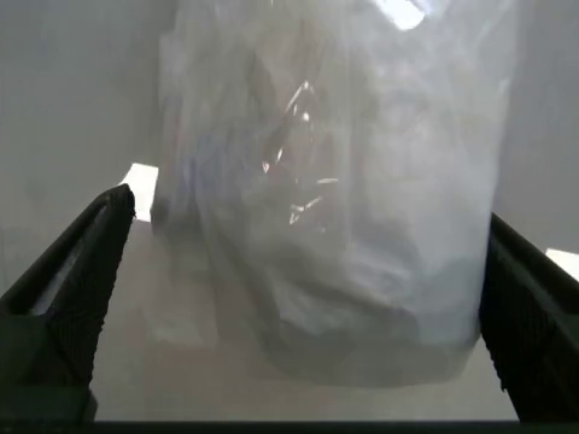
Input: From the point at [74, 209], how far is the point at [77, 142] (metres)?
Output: 0.029
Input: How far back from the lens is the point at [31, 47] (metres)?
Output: 0.134
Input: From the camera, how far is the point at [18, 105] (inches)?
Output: 5.6
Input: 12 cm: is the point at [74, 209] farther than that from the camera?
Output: yes
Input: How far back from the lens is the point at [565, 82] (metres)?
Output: 0.115
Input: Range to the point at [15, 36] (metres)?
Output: 0.134
